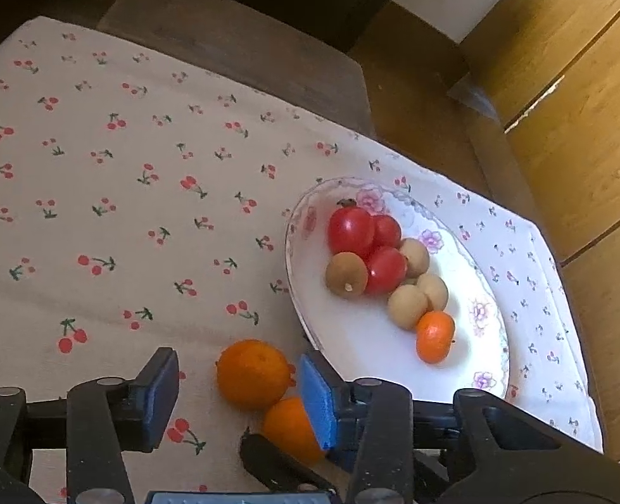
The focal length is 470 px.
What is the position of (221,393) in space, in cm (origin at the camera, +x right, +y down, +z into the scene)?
(-4.1, 6.7, 21.4)

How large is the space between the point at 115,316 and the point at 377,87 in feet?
3.39

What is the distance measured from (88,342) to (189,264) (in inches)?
2.90

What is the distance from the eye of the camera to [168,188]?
10.57 inches

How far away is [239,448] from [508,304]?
0.980 ft

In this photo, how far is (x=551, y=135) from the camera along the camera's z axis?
3.238ft

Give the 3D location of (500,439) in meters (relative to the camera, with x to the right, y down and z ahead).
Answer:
(0.039, 0.036, 0.083)

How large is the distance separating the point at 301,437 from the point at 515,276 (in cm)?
32.6

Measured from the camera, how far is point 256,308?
10.05 inches

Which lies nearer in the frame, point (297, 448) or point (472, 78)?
point (297, 448)

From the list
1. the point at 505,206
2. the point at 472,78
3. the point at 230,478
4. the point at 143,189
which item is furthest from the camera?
the point at 472,78

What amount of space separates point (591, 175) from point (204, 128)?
2.867 ft

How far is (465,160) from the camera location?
1169 mm

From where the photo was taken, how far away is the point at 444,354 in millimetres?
284

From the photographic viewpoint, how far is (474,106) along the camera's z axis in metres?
1.27

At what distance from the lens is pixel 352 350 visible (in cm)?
27.0

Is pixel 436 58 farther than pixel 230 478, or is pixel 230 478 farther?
pixel 436 58

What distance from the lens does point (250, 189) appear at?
30.9 cm

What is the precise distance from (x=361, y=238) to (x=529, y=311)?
23.2 cm

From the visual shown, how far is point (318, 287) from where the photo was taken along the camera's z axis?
10.93 inches

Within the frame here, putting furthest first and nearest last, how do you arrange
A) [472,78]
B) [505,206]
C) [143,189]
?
[472,78], [505,206], [143,189]

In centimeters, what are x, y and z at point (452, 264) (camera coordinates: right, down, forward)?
(10.8, 0.9, 34.9)

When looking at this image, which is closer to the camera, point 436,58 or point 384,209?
point 384,209
